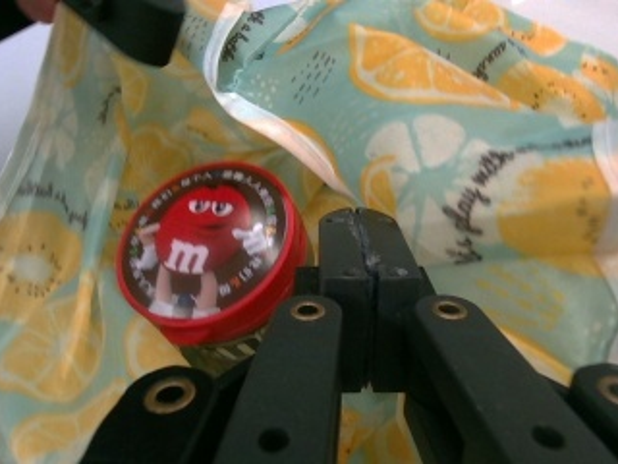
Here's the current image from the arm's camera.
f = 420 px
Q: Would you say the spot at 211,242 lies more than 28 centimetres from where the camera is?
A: No
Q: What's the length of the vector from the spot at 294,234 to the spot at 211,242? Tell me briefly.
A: Around 2.7 centimetres.
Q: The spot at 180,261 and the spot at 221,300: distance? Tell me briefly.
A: Close to 2.1 centimetres.
